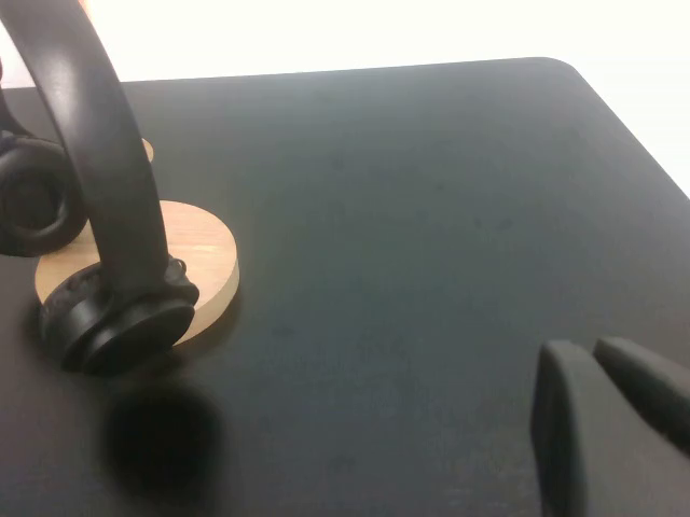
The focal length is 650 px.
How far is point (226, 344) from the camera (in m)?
0.371
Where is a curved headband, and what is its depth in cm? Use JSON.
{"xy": [56, 40], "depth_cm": 23.0}
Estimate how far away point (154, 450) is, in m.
0.317
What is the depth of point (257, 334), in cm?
37.7
